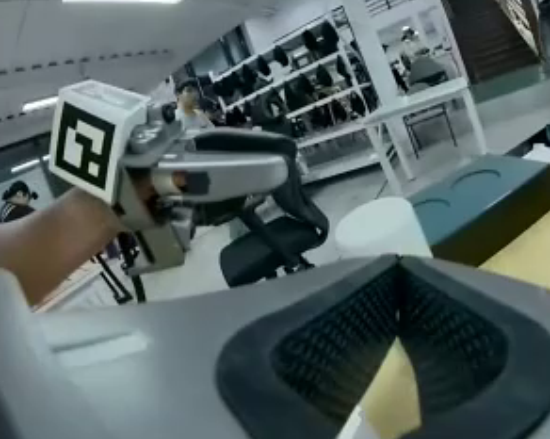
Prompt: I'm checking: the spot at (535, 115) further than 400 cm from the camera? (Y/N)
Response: N.

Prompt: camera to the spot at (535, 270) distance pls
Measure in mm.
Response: 244

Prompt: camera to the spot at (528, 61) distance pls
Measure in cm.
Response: 293.2

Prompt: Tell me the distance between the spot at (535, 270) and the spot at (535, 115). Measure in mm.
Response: 3020

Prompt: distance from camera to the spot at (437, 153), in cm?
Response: 261.5

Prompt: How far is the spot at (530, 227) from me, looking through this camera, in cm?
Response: 29.1

